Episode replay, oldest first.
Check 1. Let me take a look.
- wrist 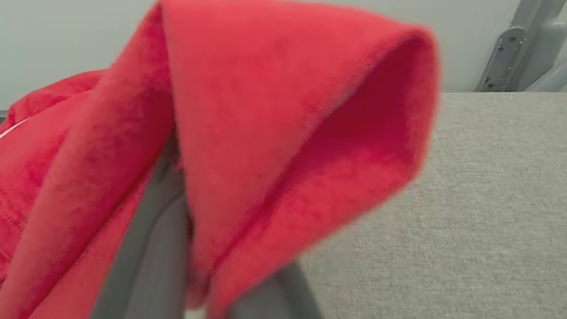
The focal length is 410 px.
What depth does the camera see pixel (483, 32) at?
around 64.6 centimetres

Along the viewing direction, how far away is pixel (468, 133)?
around 34.2 centimetres

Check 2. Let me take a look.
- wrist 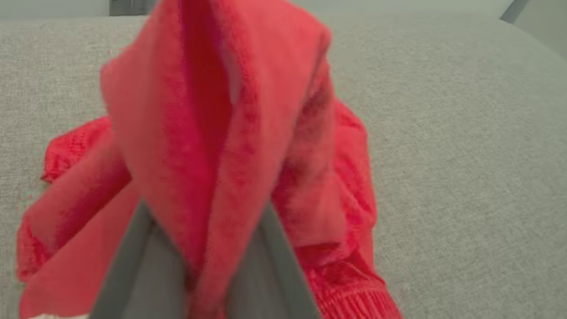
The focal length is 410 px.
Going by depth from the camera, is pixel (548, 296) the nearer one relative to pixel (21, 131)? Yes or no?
no

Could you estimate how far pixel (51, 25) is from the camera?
around 30.4 centimetres

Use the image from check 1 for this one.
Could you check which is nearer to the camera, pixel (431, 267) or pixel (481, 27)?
pixel (431, 267)

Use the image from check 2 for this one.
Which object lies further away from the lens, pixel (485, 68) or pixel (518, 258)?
pixel (485, 68)

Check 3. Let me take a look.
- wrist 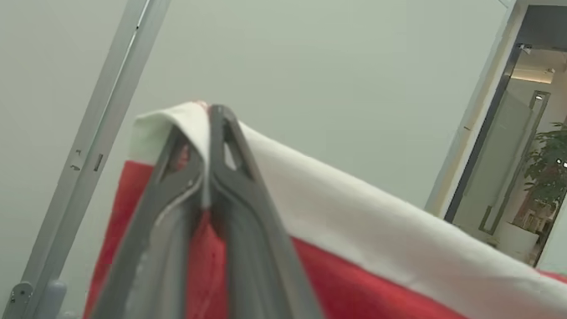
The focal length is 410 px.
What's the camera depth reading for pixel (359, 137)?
around 115.3 centimetres

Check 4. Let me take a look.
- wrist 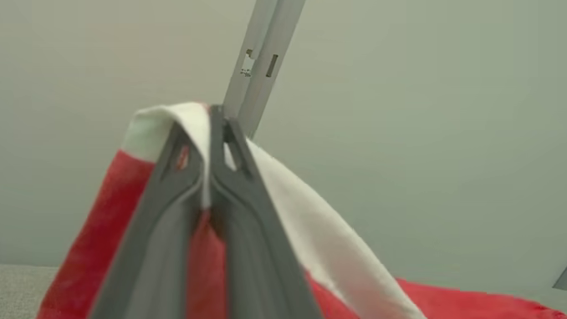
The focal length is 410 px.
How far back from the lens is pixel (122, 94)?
around 50.9 centimetres

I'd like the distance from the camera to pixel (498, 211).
around 98.0 centimetres

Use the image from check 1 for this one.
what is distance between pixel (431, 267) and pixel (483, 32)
around 50.2 centimetres

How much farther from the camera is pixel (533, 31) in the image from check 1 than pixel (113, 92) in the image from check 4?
15.3 centimetres

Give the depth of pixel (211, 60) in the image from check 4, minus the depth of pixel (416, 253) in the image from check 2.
27.4 centimetres

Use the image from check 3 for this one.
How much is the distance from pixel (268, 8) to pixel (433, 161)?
around 79.3 centimetres

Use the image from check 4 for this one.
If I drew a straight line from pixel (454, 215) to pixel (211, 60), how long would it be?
around 62.6 centimetres

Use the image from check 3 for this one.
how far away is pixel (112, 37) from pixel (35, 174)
around 28.3 centimetres

